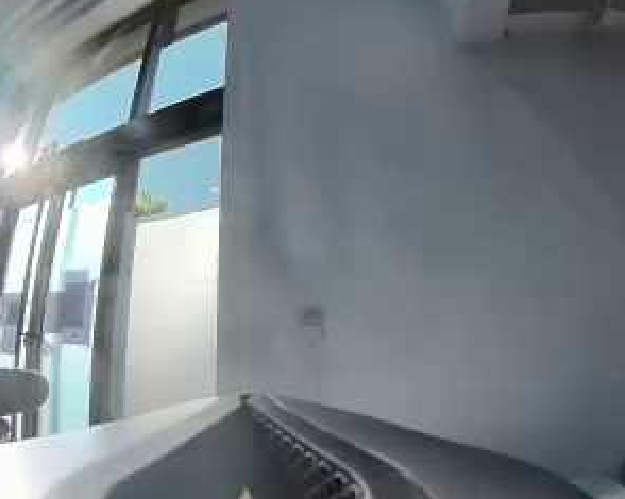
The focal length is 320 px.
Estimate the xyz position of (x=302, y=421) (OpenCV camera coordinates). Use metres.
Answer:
(-0.002, 0.054, 0.094)

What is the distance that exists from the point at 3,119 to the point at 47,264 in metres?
2.72

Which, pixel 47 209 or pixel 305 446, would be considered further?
pixel 47 209

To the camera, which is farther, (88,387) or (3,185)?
(3,185)

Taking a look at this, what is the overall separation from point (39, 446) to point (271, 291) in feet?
3.76

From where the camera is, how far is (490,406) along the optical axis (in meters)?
0.93

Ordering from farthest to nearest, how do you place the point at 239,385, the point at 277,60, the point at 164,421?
the point at 277,60 → the point at 239,385 → the point at 164,421

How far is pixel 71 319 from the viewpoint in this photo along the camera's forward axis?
1728 millimetres

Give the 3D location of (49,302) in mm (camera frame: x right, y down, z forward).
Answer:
(-1861, 406, 1809)

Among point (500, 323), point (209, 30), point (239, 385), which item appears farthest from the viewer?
point (209, 30)

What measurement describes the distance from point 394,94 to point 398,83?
0.06 meters

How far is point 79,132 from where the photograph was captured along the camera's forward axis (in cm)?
219.6

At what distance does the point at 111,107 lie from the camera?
7.084 ft

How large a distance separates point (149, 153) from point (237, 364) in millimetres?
1541

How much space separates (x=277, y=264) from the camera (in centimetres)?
121.0

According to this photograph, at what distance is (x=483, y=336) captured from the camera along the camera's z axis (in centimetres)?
99.2

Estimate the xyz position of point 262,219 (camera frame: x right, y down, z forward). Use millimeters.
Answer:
(-199, -120, 1267)

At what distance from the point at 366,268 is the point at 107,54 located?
3272mm

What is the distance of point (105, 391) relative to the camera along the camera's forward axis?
1.53 meters

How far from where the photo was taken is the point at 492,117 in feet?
3.80

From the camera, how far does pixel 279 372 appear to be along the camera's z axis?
1.11 meters

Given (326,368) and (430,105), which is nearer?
(326,368)

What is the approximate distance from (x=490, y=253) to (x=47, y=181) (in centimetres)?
306.2
